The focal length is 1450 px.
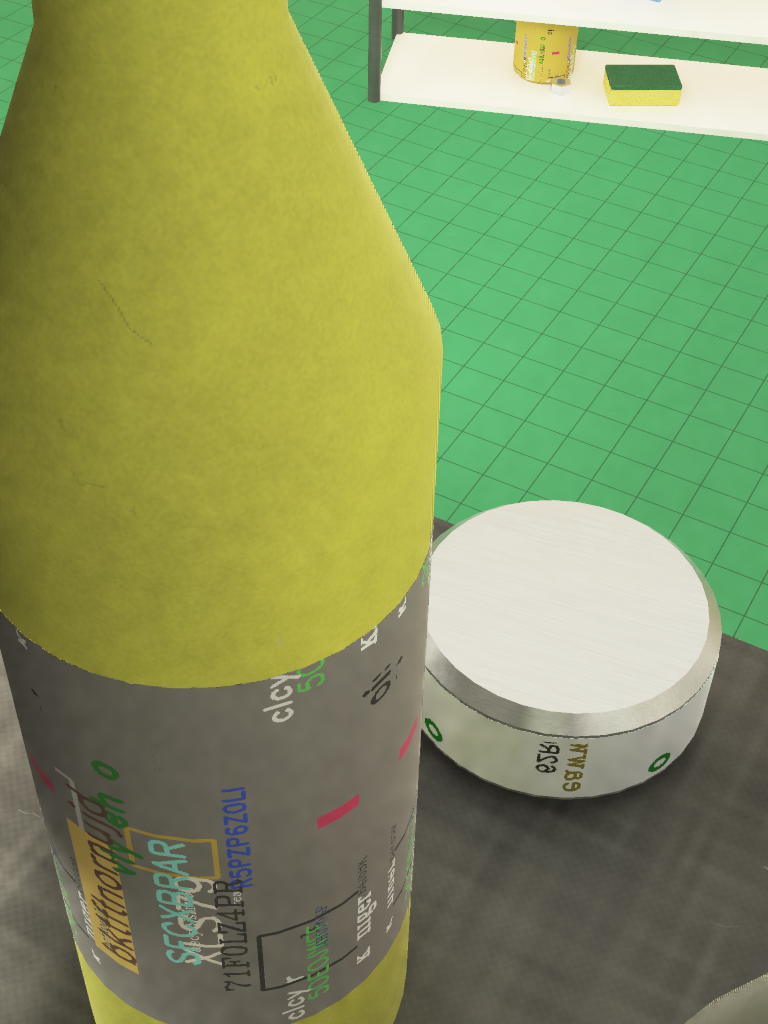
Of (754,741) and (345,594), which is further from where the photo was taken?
(754,741)

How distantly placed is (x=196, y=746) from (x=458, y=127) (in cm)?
178.7

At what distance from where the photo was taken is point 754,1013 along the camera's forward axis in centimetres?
16.7

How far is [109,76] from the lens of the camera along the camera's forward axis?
17.3 centimetres

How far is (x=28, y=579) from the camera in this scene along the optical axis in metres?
0.211

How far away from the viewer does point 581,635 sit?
1.242 ft

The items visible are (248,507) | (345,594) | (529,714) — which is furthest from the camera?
(529,714)

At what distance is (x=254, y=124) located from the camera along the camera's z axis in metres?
0.178

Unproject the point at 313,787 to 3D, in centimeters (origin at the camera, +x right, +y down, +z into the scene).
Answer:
(-1.2, 4.6, 24.2)

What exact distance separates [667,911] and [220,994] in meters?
0.129

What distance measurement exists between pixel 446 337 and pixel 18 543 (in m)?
1.405

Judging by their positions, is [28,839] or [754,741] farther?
[754,741]

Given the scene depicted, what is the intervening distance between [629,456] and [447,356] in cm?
23.8

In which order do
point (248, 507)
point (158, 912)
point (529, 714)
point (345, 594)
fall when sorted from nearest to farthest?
point (248, 507) < point (345, 594) < point (158, 912) < point (529, 714)

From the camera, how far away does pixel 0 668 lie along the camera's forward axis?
412mm

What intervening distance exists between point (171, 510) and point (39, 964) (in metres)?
0.197

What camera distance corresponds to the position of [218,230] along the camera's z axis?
0.590 ft

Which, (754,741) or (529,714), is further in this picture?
(754,741)

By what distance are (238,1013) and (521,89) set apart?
6.029 feet

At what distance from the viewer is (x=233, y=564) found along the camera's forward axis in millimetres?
200

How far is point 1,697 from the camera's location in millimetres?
404

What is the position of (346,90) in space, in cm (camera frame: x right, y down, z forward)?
(-5.1, -57.9, 199.0)

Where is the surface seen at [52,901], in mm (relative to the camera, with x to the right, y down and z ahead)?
(-82, 96, 359)
